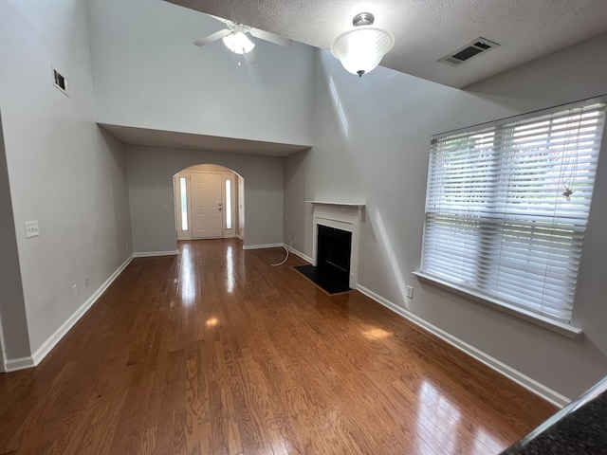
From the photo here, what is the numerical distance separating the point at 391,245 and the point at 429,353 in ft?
3.81

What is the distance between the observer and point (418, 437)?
54.1 inches

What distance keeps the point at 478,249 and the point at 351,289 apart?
5.85 feet

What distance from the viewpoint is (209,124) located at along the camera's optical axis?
12.7ft

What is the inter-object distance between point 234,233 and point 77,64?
17.3 feet

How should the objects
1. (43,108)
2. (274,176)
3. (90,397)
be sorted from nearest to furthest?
(90,397) → (43,108) → (274,176)

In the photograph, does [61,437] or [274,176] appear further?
[274,176]

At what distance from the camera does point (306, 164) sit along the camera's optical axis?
4.91 metres

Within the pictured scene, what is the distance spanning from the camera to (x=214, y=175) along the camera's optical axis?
7070 mm

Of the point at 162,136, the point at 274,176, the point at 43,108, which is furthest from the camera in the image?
the point at 274,176

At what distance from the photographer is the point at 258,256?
527 cm

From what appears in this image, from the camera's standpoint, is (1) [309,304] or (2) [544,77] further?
(1) [309,304]

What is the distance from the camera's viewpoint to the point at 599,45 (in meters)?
1.40

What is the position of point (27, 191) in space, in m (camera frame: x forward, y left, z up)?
(1.84, 2.05, 0.26)

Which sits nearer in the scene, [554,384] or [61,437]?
[61,437]

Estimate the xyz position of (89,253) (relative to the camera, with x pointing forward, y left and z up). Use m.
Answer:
(2.87, 2.47, -0.30)

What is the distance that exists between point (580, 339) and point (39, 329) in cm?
377

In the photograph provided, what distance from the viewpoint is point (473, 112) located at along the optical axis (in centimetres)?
202

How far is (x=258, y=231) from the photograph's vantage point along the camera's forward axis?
19.8 ft

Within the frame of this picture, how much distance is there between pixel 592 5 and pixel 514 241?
133 cm

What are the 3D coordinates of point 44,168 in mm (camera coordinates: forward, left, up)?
(2041, 2133, 487)

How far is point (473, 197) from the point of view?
6.76ft

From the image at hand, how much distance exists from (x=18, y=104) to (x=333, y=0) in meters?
2.26
